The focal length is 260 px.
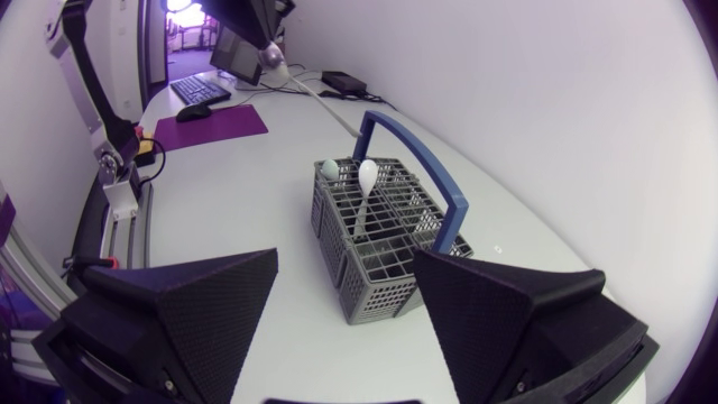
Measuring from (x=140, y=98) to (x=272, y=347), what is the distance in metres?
2.916

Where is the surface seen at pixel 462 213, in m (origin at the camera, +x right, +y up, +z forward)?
(0.101, -0.022, 0.209)

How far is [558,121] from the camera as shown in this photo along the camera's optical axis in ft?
1.605

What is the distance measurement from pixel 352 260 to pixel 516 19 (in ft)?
2.525

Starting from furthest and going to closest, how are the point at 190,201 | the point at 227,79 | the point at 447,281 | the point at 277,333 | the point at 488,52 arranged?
the point at 227,79
the point at 488,52
the point at 190,201
the point at 277,333
the point at 447,281

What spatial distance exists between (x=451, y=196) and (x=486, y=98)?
63.6 centimetres

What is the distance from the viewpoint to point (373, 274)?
0.253 metres

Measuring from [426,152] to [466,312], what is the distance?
20.4 centimetres

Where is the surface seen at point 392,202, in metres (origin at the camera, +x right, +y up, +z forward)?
(0.057, -0.018, 0.330)

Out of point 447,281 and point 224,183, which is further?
point 224,183

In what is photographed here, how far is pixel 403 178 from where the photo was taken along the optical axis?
0.381 m

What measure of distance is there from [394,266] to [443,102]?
73.4 centimetres

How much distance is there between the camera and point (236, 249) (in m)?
0.367

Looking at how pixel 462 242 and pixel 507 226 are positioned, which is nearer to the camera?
pixel 462 242

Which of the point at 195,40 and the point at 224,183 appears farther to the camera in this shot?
the point at 195,40

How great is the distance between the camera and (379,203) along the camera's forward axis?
32.3 centimetres

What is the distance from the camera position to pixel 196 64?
11.261 feet

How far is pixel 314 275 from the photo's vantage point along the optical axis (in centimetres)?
36.0

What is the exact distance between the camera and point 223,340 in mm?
59

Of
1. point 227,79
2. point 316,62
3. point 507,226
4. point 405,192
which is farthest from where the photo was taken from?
point 316,62

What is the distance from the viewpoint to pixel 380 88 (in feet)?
3.541

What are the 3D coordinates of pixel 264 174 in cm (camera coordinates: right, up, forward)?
(-18.3, 3.2, 53.4)

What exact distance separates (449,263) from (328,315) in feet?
0.924
